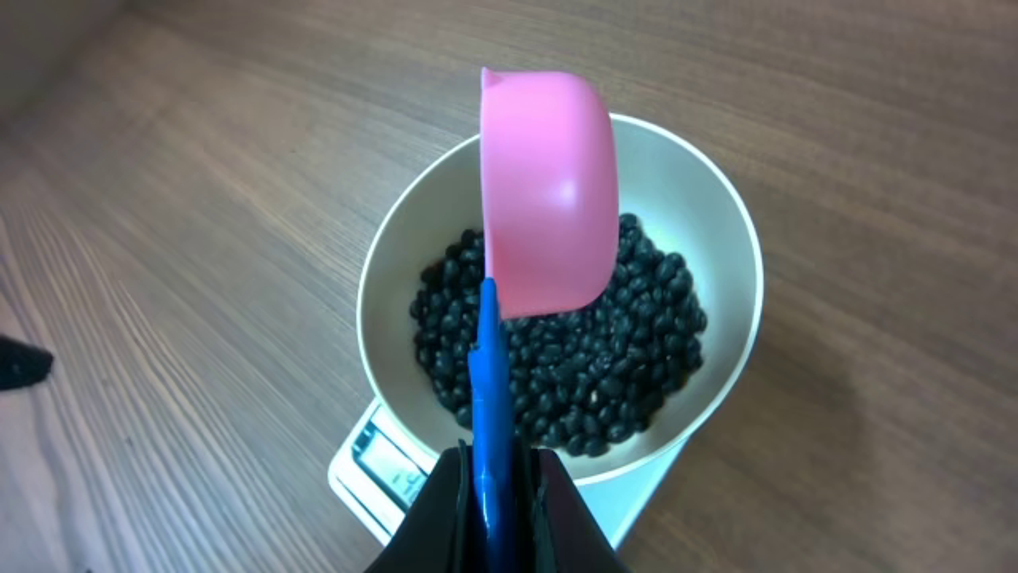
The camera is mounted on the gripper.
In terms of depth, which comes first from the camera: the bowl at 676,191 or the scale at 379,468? The bowl
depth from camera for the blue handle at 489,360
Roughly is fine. About 9 centimetres
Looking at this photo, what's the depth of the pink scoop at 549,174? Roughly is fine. About 12 centimetres
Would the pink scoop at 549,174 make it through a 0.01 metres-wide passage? Nope
